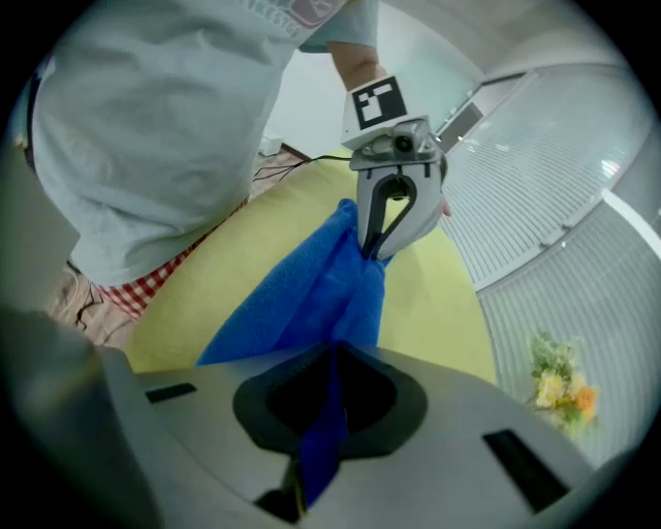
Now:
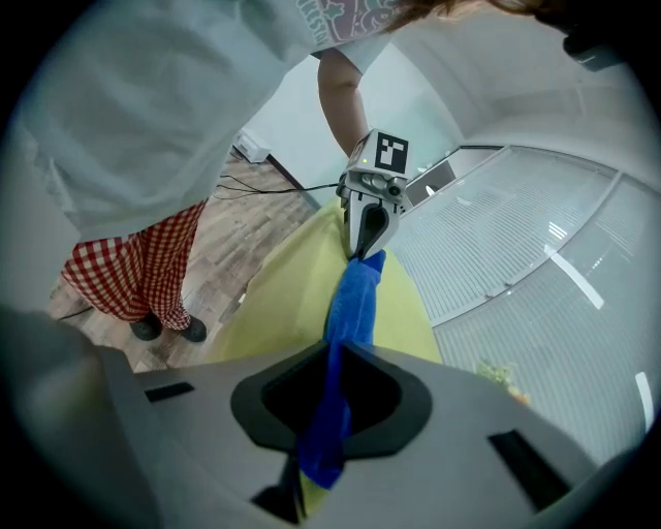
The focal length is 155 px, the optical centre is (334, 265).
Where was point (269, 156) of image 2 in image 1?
[282, 145]
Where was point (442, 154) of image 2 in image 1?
[464, 96]
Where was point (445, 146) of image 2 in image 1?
[466, 86]
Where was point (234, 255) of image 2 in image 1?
hidden
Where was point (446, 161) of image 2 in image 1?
[471, 102]
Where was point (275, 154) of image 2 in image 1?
[287, 141]
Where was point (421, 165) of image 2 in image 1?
[447, 113]
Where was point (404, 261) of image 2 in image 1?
[441, 220]
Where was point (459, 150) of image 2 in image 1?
[481, 88]
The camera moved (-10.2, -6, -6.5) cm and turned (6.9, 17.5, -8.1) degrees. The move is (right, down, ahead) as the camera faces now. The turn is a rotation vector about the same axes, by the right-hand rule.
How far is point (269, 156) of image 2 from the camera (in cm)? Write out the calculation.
Same point in image 1: (282, 145)
Lens distortion: too large to triangulate
Depth by eye ≈ 180.7 cm
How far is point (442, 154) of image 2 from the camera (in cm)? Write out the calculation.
Same point in image 1: (464, 96)
Lens distortion: too large to triangulate
Depth by eye ≈ 155.1 cm
